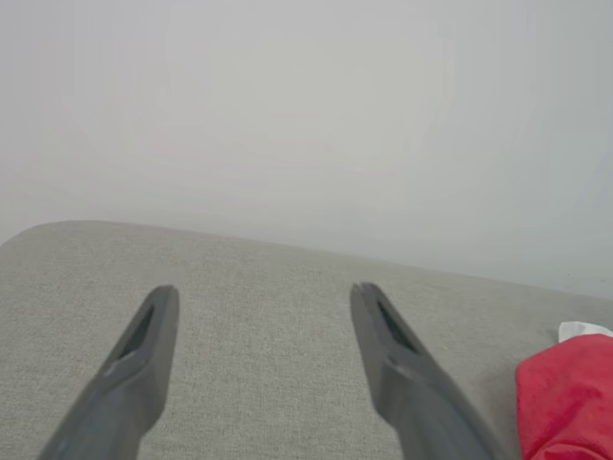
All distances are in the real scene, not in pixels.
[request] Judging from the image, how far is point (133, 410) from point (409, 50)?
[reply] 60.2 cm.
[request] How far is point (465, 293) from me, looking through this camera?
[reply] 50.4 cm.
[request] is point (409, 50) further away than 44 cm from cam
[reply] Yes.
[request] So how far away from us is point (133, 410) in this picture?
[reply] 7.0 cm.
